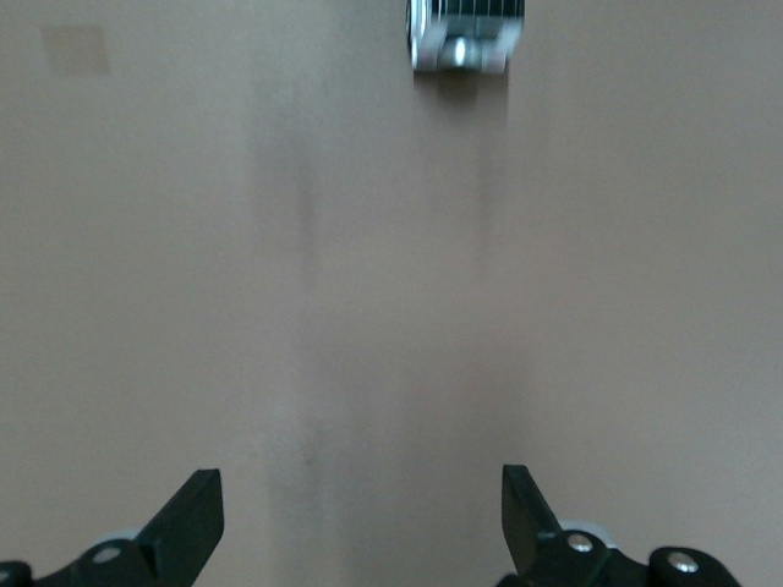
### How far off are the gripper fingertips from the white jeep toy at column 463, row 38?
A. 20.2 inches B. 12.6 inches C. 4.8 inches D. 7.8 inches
D.

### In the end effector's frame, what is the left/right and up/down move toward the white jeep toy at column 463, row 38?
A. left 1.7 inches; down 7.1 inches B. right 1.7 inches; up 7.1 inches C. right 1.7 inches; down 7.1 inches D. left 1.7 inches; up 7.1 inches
B.

